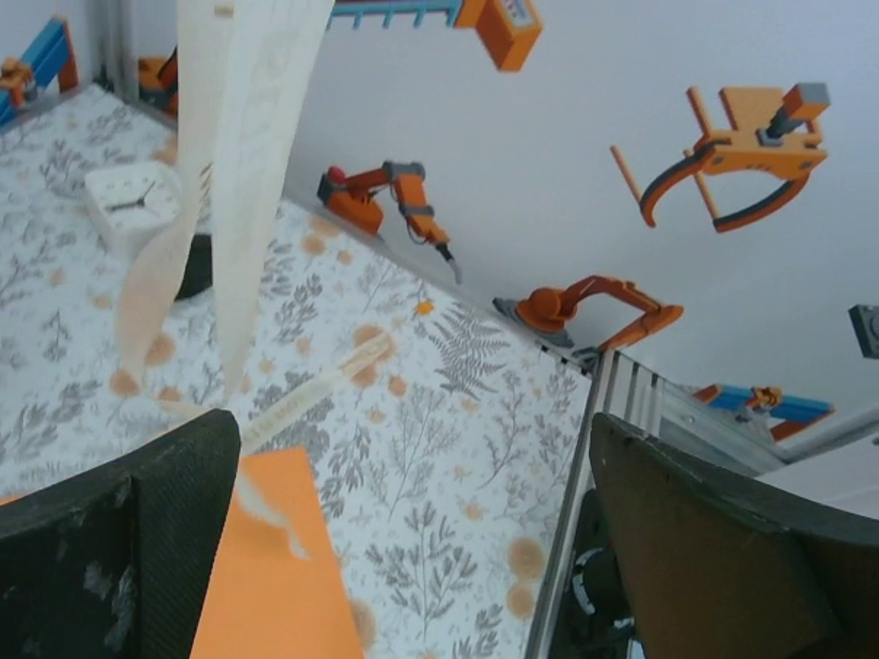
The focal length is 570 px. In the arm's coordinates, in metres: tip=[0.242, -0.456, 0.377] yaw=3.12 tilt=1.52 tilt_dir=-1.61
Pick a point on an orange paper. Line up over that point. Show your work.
Orange paper: pixel (277, 634)
Spot straight below the gripper: (257, 650)
Gap right in the image ≈ 0.013 m
Gap up in the image ≈ 0.011 m
Image right, in the arm's axes = (cos(yaw), sin(yaw)) = (cos(3.12), sin(3.12)) = (-1.000, 0.022)
Image up, in the arm's axes = (-sin(yaw), cos(yaw)) = (-0.022, -1.000)
Move = gap right × image right + gap up × image up = 0.013 × (-1.000, 0.022) + 0.011 × (-0.022, -1.000) = (-0.013, -0.011) m
Target = tip + move = (0.242, -0.456) + (-0.013, -0.011) = (0.229, -0.467) m
Length of the move = √((-0.013)² + (-0.011)²) = 0.017 m
Already lined up (within 0.02 m)? 0.017 < 0.02, so yes
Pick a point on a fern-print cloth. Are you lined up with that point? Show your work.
Fern-print cloth: pixel (439, 455)
Spot straight below the gripper: (257, 650)
Gap right in the image ≈ 0.148 m
Gap up in the image ≈ 0.186 m
Image right, in the arm's axes = (cos(yaw), sin(yaw)) = (cos(3.12), sin(3.12)) = (-1.000, 0.022)
Image up, in the arm's axes = (-sin(yaw), cos(yaw)) = (-0.022, -1.000)
Move = gap right × image right + gap up × image up = 0.148 × (-1.000, 0.022) + 0.186 × (-0.022, -1.000) = (-0.152, -0.183) m
Target = tip + move = (0.242, -0.456) + (-0.152, -0.183) = (0.090, -0.639) m
Length of the move = √((-0.152)² + (-0.183)²) = 0.238 m
Lined up (within 0.02 m)? 0.238 ≥ 0.02, so no
